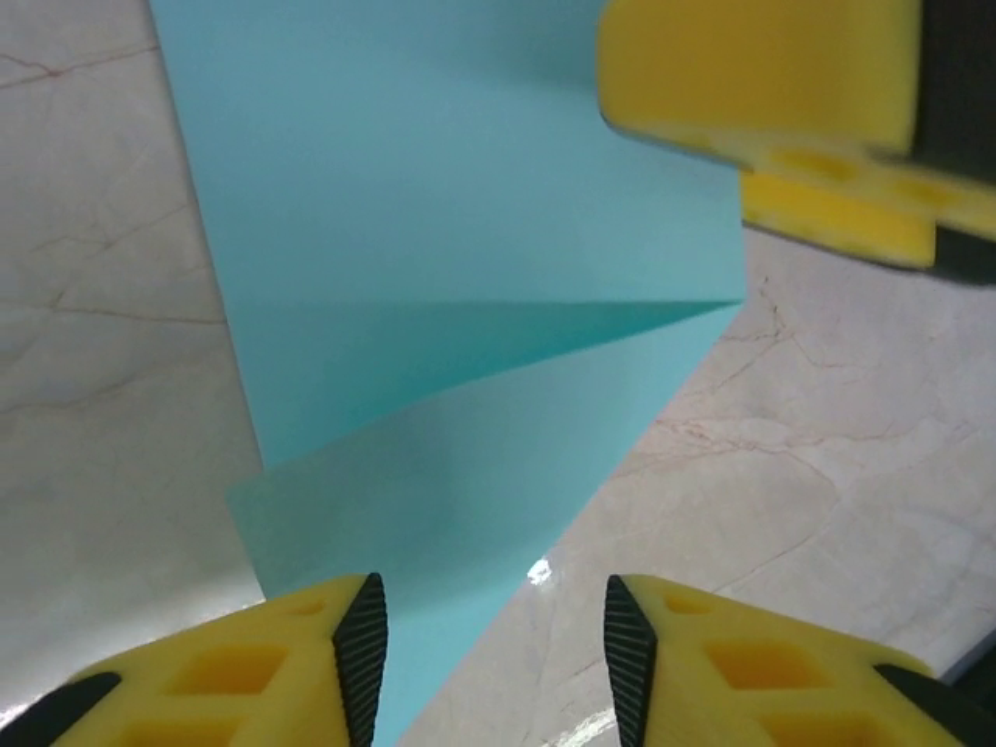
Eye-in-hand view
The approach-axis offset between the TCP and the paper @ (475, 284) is 5.7 centimeters.
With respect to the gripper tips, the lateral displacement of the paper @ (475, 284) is 0.4 centimeters left.
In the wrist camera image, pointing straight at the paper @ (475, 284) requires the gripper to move up.
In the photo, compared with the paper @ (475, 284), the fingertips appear lower.
